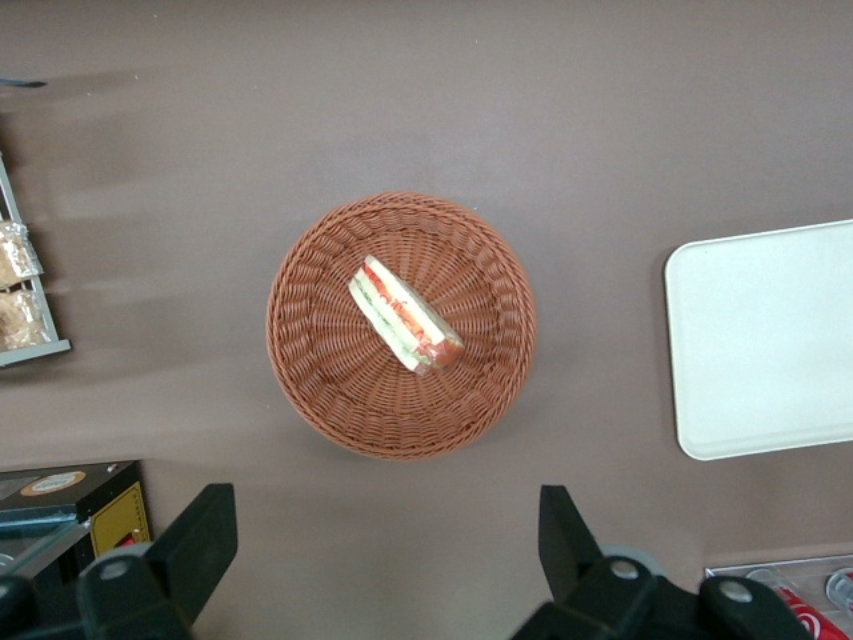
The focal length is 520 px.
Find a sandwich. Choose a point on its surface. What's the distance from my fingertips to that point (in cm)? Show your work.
Where the fingertips would meet: pixel (391, 492), depth ≈ 16.3 cm
Sandwich: pixel (404, 316), depth ≈ 51.0 cm
Ahead = object depth − fingertip depth = 51.0 − 16.3 = 34.7 cm
Right of the fingertips ≈ -1.3 cm
Down from the fingertips ≈ -6.3 cm
Distance = √(ahead² + right² + down²) = √(34.7² + (-1.3)² + (-6.3)²) = 35.3 cm
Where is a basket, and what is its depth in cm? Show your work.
Location: (307, 387)
Opposite edges: (265, 326), (536, 326)
Size in the image = 536 − 265 = 271 px
True size ≈ 29.2 cm
Distance from the camera = focal length × true size ÷ size in the image = 520 × 29.2 ÷ 271 = 56.0 cm
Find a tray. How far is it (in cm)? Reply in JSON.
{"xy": [767, 340], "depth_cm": 61.4}
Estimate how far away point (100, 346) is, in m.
0.621
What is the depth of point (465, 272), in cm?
59.1
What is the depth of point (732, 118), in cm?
58.2
